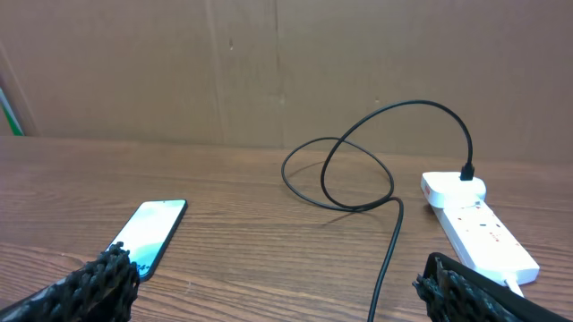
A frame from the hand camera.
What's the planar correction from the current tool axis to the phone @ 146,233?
18.8 cm to the left; 18.3 cm down.
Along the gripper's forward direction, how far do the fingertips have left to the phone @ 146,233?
About 24.2 cm.
